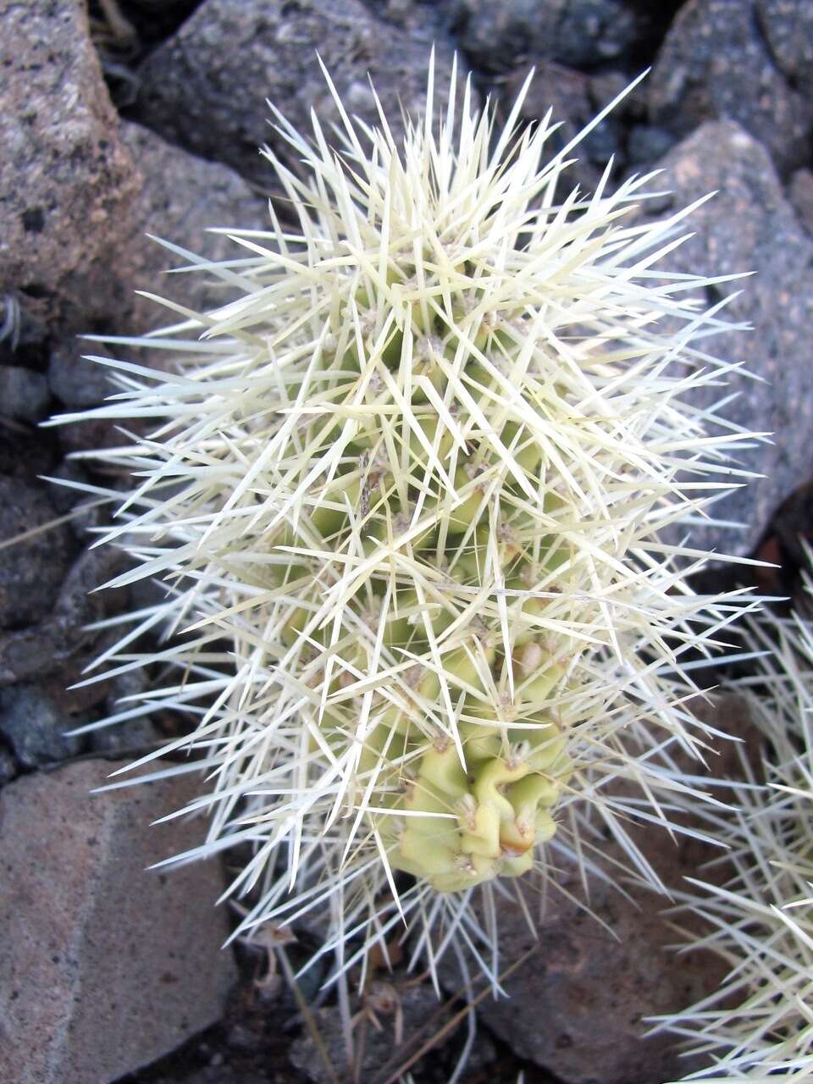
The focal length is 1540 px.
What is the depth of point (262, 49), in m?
0.220
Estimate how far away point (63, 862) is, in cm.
18.8
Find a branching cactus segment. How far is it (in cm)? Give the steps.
Pixel: (428, 515)
Edges: (344, 964), (467, 92)
Size in pixels = √((467 − 344)² + (964 − 92)²) = 881 px
Real size ≈ 9.4 cm
Depth = focal length × real size ÷ size in pixels = 1540 × 9.4 ÷ 881 = 16.4 cm
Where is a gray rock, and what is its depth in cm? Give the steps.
Pixel: (146, 268)
Edges: (64, 447), (207, 163)
Size in pixels = √((207 − 64)² + (447 − 163)²) = 318 px
Real size ≈ 4.4 cm
Depth = focal length × real size ÷ size in pixels = 1540 × 4.4 ÷ 318 = 21.3 cm
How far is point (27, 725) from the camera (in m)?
0.198
